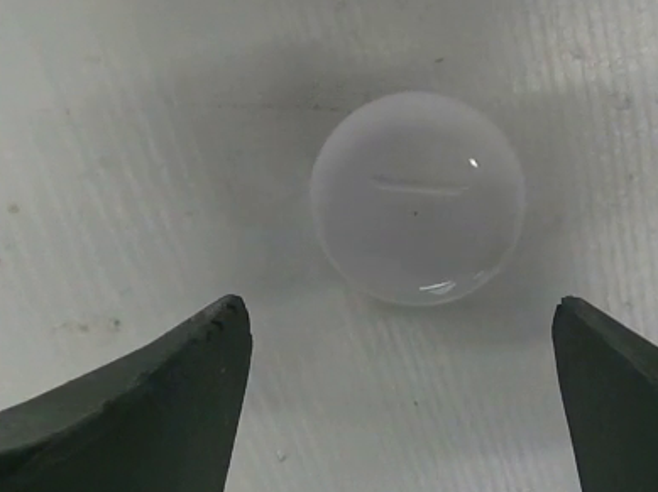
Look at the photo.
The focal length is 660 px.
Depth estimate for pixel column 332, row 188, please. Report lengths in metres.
Estimated at 0.166 metres.
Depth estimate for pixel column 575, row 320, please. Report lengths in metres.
Estimated at 0.131 metres.
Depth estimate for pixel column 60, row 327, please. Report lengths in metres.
Estimated at 0.192 metres.
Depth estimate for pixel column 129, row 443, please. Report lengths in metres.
Estimated at 0.090 metres.
